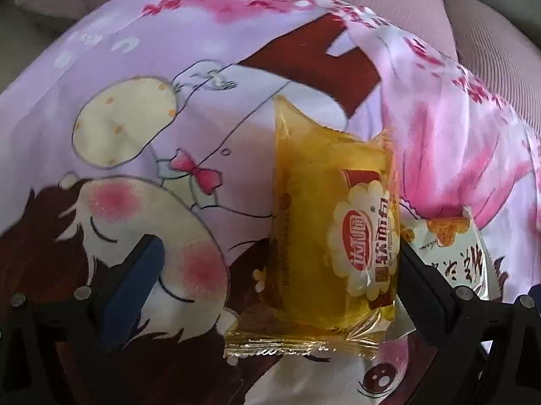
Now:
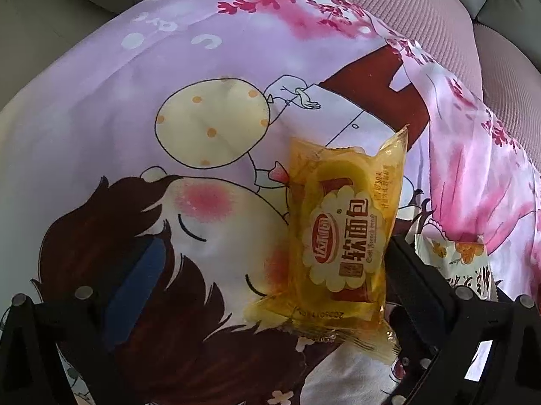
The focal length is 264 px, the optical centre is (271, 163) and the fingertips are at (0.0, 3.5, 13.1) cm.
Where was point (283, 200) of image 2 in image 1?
[188, 190]
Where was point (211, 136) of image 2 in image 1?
[117, 134]
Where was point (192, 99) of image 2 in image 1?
[105, 101]
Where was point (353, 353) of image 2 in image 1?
[301, 367]
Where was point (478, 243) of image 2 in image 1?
[462, 217]
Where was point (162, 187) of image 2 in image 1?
[76, 192]
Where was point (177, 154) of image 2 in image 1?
[88, 157]
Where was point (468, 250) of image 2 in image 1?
[447, 228]
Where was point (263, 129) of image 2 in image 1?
[170, 119]
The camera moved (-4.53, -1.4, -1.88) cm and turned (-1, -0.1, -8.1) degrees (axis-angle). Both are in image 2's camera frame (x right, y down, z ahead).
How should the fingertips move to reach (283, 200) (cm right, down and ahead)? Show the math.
Match in image 1: (188, 190)
Lens distortion: small
Without the rotation = (188, 190) rotated by (1, 0.1, 8.1) degrees = (186, 173)
Parallax in x = 186 − 283 = -97 px
Pixels from centre = 186 − 271 = -85 px
Depth = (focal length × move right − pixels from centre × move ahead) / parallax = (264 × (-4.53) − (-85) × (-1.88)) / (-97) = (-1195.92 − 159.8) / (-97) = -1355.72 / (-97) = 14.0 cm
Right of the camera = (x − centre x) × depth / focal length = (283 − 271) × 14.0 / 264 = 0.6 cm
Down from the camera = (y − centre y) × depth / focal length = (200 − 163) × 14.0 / 264 = 2.0 cm
From the fingertips = (right, down, depth) − fingertips = (0.6, 2.0, 14.0) − (0.0, 3.5, 13.1) = (0.6, -1.5, 0.9) cm
Between the fingers? maybe
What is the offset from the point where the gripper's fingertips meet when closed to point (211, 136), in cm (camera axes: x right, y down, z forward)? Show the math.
Match in image 1: (117, 134)
Lens distortion: too large to triangulate
Depth ≈ 14.2 cm
Right of the camera = (x − centre x) × depth / focal length = (211 − 271) × 14.2 / 264 = -3.2 cm
Down from the camera = (y − centre y) × depth / focal length = (136 − 163) × 14.2 / 264 = -1.5 cm
From the fingertips = (right, down, depth) − fingertips = (-3.2, -1.5, 14.2) − (0.0, 3.5, 13.1) = (-3.2, -5.0, 1.1) cm
Between the fingers? no
